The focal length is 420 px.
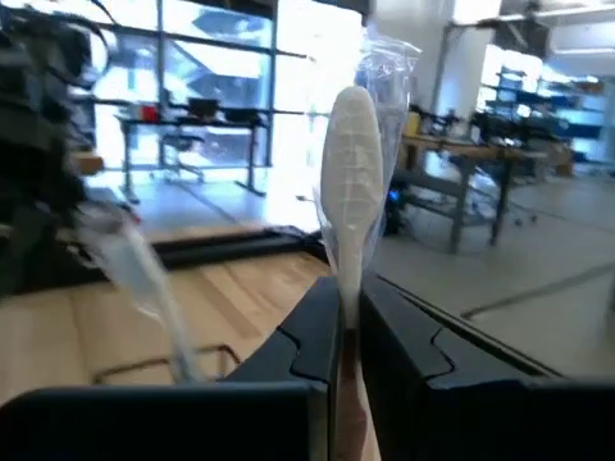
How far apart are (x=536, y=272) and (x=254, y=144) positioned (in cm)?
298.4

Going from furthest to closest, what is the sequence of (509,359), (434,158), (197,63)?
(197,63) > (434,158) > (509,359)

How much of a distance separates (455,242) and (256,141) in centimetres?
242.0

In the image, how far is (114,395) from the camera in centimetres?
3.5

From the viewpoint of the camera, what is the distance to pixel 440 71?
166.11 inches

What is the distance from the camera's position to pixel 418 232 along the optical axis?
346.0 cm

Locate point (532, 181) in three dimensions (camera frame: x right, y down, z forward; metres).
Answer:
(2.095, -0.459, 3.828)

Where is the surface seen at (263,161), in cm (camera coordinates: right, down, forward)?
(-48.7, -76.0, 464.0)

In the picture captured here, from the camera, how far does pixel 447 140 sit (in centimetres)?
336.0

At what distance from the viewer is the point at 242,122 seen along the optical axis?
4356 millimetres

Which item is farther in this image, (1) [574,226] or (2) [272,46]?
(2) [272,46]

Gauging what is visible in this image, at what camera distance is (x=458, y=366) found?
0.062 m

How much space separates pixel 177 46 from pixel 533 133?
3403 millimetres

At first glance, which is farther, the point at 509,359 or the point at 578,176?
the point at 578,176

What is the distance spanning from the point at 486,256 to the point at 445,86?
203.9 cm

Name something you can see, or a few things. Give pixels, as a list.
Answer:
- clear wrapper (351, 167)

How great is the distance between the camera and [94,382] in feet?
1.164

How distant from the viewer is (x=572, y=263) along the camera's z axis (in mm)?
3113
